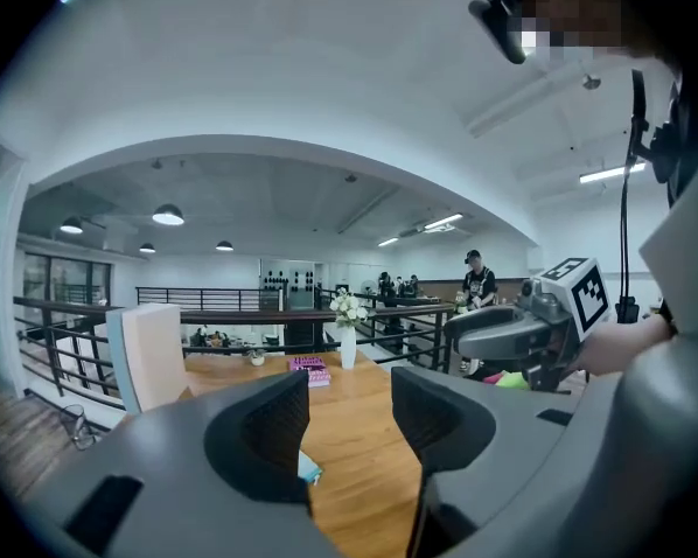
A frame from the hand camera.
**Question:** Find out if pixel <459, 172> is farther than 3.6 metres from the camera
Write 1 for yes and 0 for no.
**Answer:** 0

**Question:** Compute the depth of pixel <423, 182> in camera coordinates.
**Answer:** 144.9 centimetres.

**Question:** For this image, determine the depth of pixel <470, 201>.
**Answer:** 165.4 centimetres.

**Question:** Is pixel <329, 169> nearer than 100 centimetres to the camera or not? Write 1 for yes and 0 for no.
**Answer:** 0

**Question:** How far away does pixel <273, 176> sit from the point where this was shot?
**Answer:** 309.8 centimetres.

